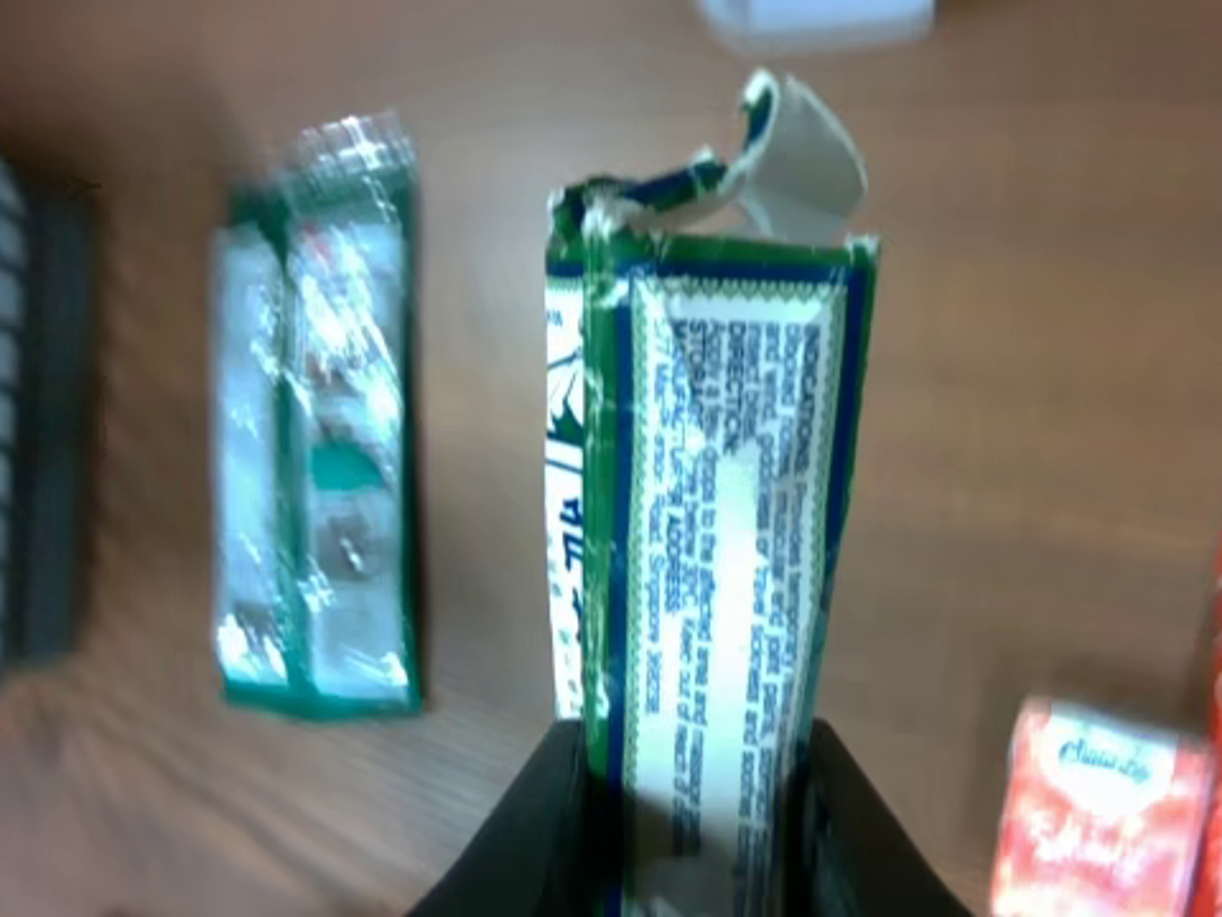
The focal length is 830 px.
The true length of the package at (316,240), not its pixel size, is 313 millimeters.
